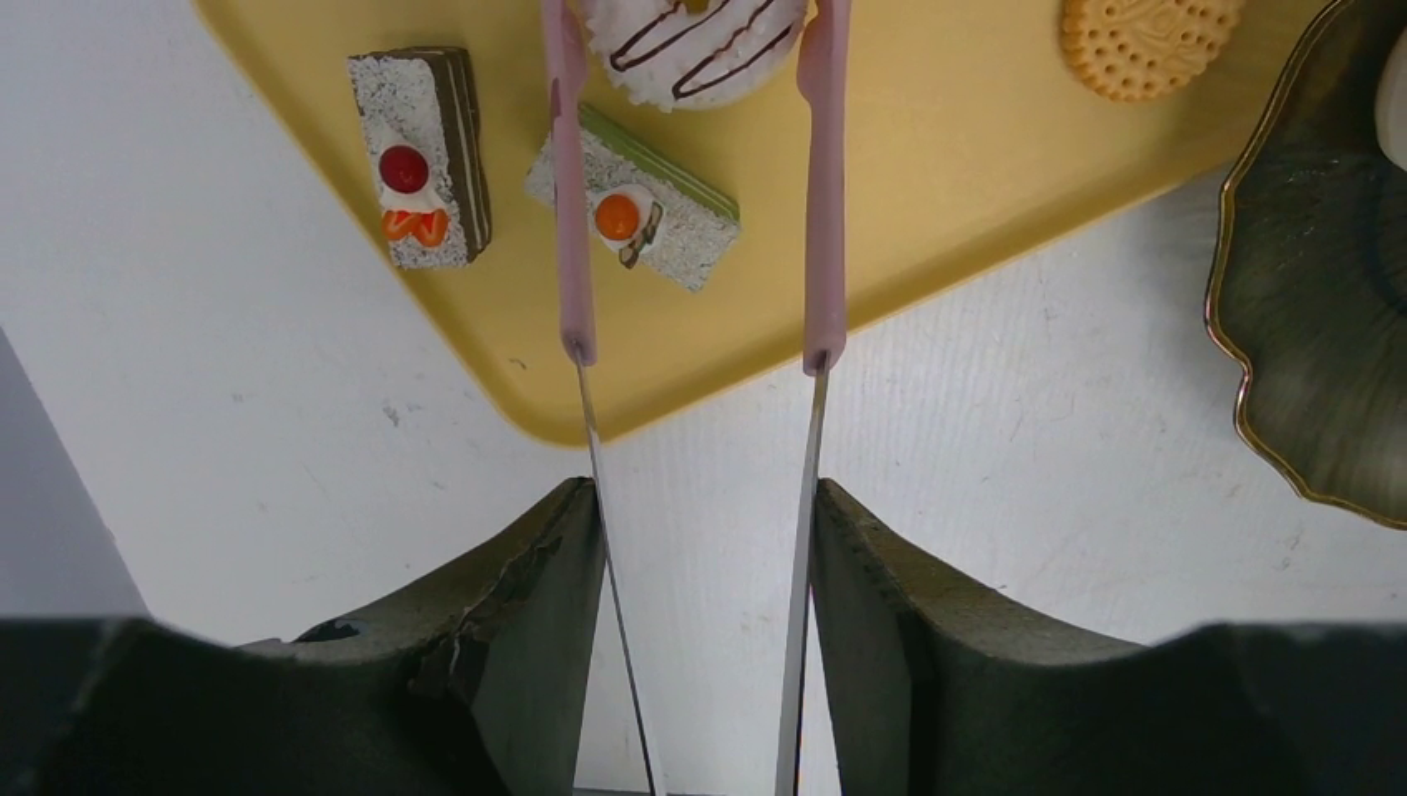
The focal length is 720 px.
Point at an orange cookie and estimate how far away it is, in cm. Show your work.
Position in the image: (1140, 45)
Endpoints: (1064, 50), (1220, 50)
Span in pixels = 1220 − 1064 = 156 px
Physical span ≈ 4.5 cm
Distance = focal length × physical span / span in pixels = 720 × 4.5 / 156 = 20.8 cm
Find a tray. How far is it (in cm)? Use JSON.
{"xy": [994, 158], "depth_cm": 23.9}
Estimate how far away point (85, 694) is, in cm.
3.2
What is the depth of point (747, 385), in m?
0.287
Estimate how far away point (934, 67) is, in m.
0.227
